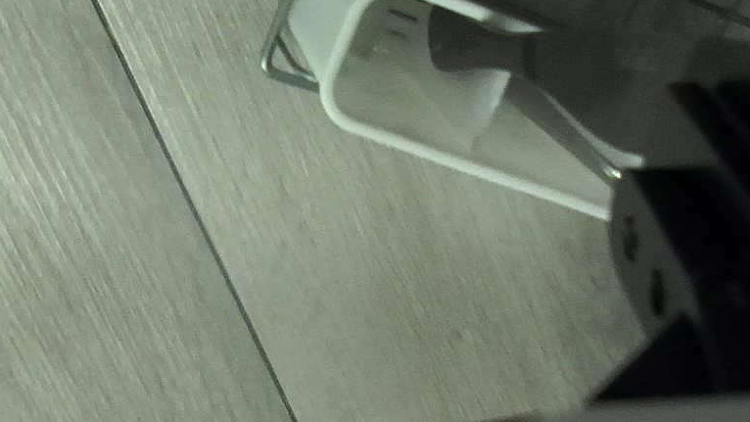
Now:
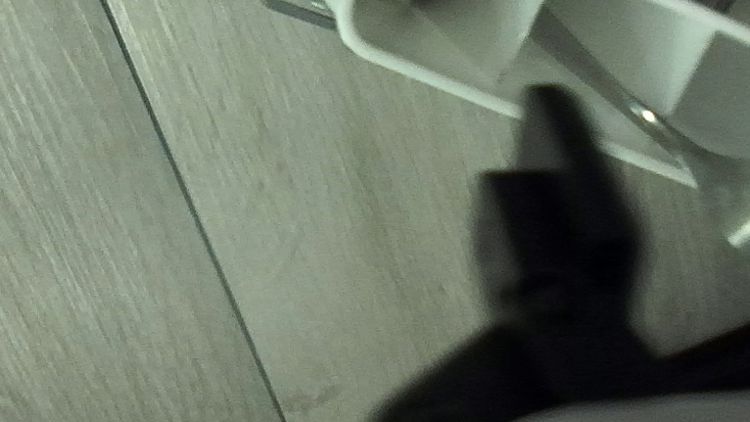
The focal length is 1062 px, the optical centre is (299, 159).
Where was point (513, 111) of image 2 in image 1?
[490, 173]
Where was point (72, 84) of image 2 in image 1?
[107, 159]
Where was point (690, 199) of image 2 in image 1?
hidden
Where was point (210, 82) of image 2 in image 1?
[233, 152]
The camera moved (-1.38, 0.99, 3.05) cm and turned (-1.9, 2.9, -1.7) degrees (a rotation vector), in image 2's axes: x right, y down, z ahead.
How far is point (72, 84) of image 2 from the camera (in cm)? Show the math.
Match in image 1: (107, 159)
Lens distortion: small
Without the rotation = (107, 159) rotated by (1.9, -2.9, 1.7) degrees = (51, 117)
Disparity in y = 117 - 84 = 33 px
Pixels from centre = 117 - 159 = -42 px
Depth = (focal length · move down - pixels from centre · move ahead) / disparity = (1062 · 0.99 - (-42) · 3.05) / 33 = (1051.38 - (-128.1)) / 33 = 1179.48 / 33 = 35.7 cm
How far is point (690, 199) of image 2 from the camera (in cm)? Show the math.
Match in image 1: hidden, so can't triangulate
Depth by eye ≈ 42.0 cm
